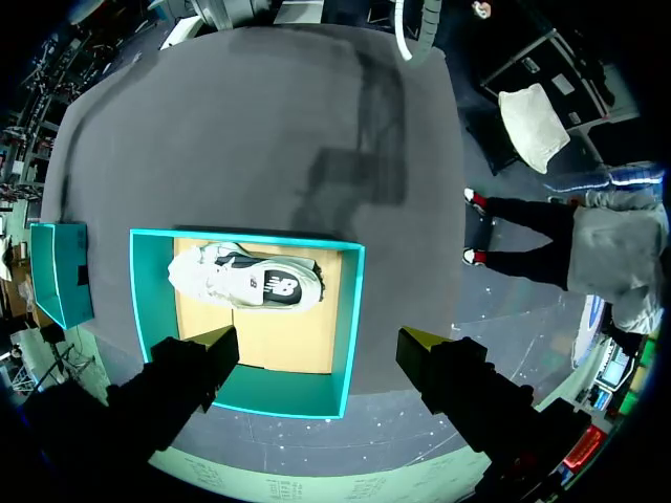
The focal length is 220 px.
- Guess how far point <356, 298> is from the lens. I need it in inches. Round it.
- 11 in
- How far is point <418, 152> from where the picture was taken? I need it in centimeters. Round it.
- 42 cm
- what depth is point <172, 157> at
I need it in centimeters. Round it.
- 38 cm
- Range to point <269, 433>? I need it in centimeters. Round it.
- 118 cm
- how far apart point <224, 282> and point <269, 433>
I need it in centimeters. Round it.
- 159 cm
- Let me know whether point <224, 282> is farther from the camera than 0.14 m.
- Yes
